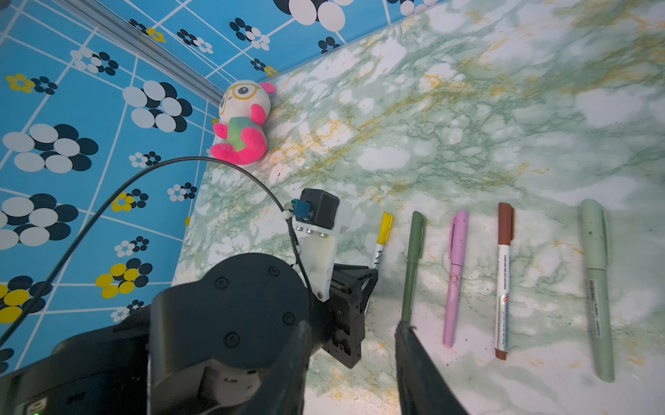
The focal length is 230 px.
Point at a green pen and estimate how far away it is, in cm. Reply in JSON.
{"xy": [594, 227], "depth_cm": 20.1}
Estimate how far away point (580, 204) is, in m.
0.220
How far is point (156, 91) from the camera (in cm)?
61.9
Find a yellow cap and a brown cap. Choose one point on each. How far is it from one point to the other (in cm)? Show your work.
Yellow cap: at (386, 223), depth ≈ 30.8 cm
Brown cap: at (506, 212), depth ≈ 24.0 cm
Offset in the image plane ≈ 11.4 cm
Depth offset = 30.8 − 24.0 = 6.8 cm
Straight-line distance = √(offset in the image plane² + depth offset²) = √(11.4² + 6.8²) = 13.3 cm
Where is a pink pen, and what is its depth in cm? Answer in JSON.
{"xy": [460, 219], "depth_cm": 26.0}
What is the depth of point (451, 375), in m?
0.236
